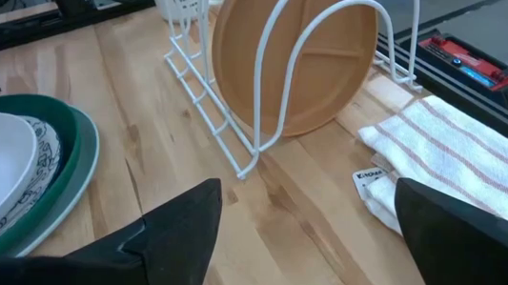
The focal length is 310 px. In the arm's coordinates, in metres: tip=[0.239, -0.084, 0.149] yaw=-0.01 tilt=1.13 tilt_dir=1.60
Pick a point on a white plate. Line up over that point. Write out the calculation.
White plate: pixel (11, 153)
Where the gripper would land: below the picture
Gap right in the picture ≈ -0.319 m
Gap up in the picture ≈ 0.153 m
Picture right, in the arm's axes = (cos(yaw), sin(yaw)) = (cos(-0.01), sin(-0.01)) = (1.000, -0.010)
Picture up, in the arm's axes = (-sin(yaw), cos(yaw)) = (0.010, 1.000)
Move = gap right · picture right + gap up · picture up = -0.319 · (1.000, -0.010) + 0.153 · (0.010, 1.000) = (-0.317, 0.156) m
New position = tip + move = (0.239, -0.084) + (-0.317, 0.156) = (-0.078, 0.072) m
Length of the move = √((-0.317)² + 0.156²) = 0.353 m
Lined up before the move (within 0.02 m)? 0.353 ≥ 0.02, so no
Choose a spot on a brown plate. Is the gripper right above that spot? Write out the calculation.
Brown plate: pixel (335, 56)
Where the gripper would land: below the picture
Gap right in the picture ≈ 0.032 m
Gap up in the picture ≈ 0.232 m
Picture right, in the arm's axes = (cos(yaw), sin(yaw)) = (cos(-0.01), sin(-0.01)) = (1.000, -0.010)
Picture up, in the arm's axes = (-sin(yaw), cos(yaw)) = (0.010, 1.000)
Move = gap right · picture right + gap up · picture up = 0.032 · (1.000, -0.010) + 0.232 · (0.010, 1.000) = (0.034, 0.232) m
New position = tip + move = (0.239, -0.084) + (0.034, 0.232) = (0.273, 0.148) m
Length of the move = √(0.034² + 0.232²) = 0.234 m
Lined up (within 0.02 m)? 0.234 ≥ 0.02, so no
